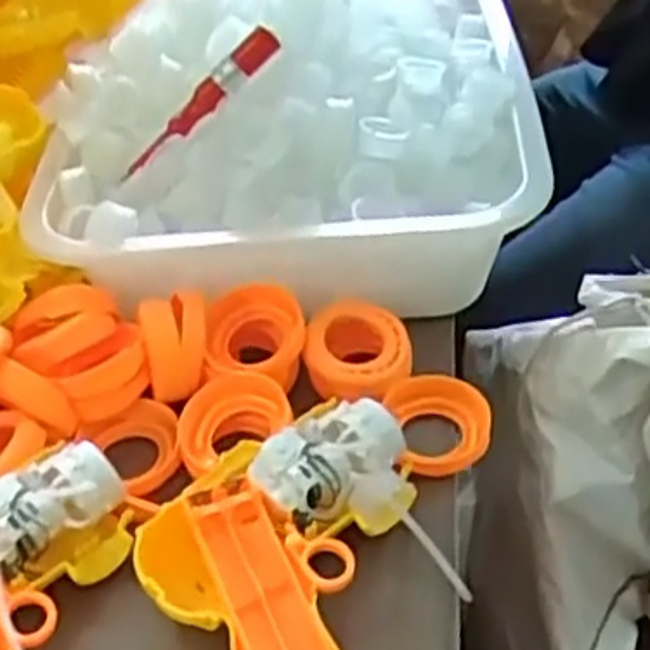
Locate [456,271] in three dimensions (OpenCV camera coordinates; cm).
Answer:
(7.2, -2.9, 54.9)

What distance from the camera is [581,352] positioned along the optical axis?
53.9 centimetres

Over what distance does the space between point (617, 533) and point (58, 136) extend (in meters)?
0.402

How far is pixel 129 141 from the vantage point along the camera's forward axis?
59.7 cm

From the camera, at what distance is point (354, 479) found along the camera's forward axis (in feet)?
1.551

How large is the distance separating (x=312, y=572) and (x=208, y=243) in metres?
0.187

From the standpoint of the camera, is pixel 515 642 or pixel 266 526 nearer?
pixel 266 526

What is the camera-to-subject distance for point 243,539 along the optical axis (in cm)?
45.9

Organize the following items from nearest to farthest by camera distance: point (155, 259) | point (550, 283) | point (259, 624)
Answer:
point (259, 624)
point (155, 259)
point (550, 283)

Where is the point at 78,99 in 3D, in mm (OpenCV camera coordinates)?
(-160, -146, 649)

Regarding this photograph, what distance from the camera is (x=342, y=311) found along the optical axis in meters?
0.560

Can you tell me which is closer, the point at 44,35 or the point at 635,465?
the point at 635,465

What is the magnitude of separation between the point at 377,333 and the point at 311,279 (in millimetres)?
49

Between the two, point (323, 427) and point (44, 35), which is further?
point (44, 35)

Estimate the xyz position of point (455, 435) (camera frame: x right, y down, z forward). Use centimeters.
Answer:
(6.9, 5.9, 53.2)

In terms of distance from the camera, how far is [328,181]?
1.852 feet

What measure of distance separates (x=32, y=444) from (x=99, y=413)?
0.039 meters

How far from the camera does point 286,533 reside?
451 millimetres

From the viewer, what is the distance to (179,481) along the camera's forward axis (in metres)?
0.524

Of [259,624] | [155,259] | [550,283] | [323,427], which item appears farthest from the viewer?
[550,283]

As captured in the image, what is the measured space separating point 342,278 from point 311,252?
0.090 feet

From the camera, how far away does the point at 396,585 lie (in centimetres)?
44.7

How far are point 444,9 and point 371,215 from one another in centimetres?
28.7
